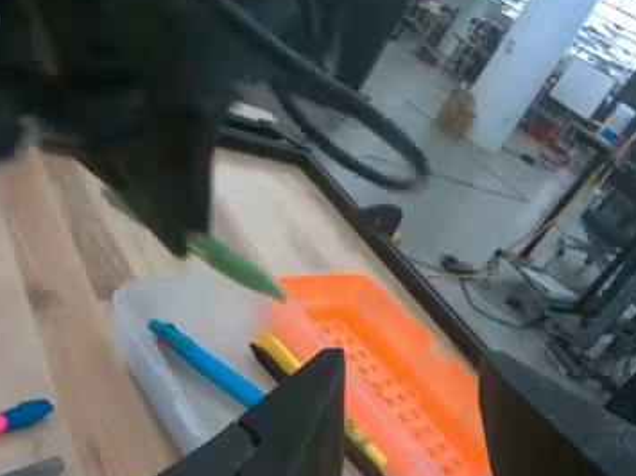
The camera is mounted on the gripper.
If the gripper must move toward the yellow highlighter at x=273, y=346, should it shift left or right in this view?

Left.

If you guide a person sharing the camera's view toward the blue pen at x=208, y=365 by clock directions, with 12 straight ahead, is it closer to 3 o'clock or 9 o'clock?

9 o'clock.

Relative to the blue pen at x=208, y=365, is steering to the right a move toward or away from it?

Away from.

